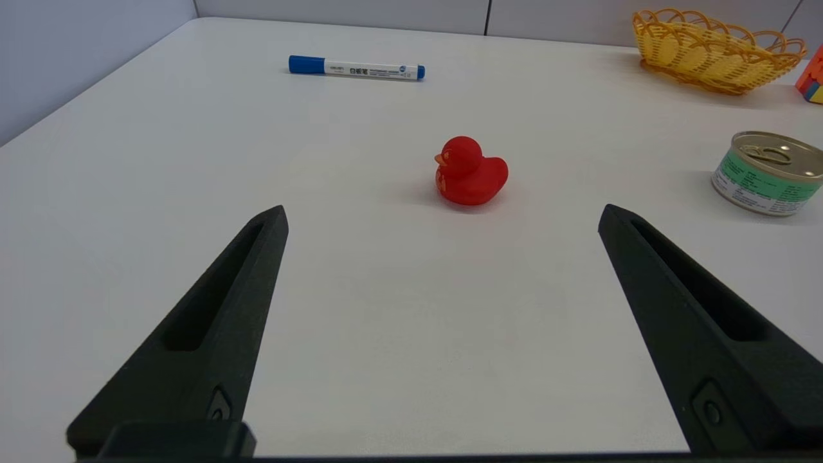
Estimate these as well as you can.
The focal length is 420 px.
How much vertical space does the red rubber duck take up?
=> 3.8 cm
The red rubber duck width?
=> 4.8 cm
